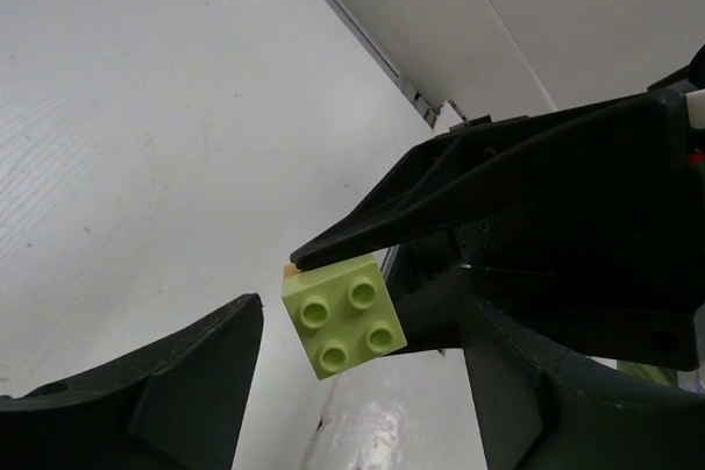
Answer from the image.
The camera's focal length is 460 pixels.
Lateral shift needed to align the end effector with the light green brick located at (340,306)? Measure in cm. Left by 0.5cm.
